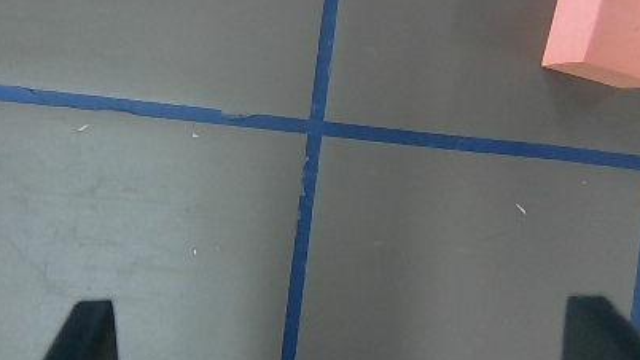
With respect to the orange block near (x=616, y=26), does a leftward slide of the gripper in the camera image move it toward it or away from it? away from it
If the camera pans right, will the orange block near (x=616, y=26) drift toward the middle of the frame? yes
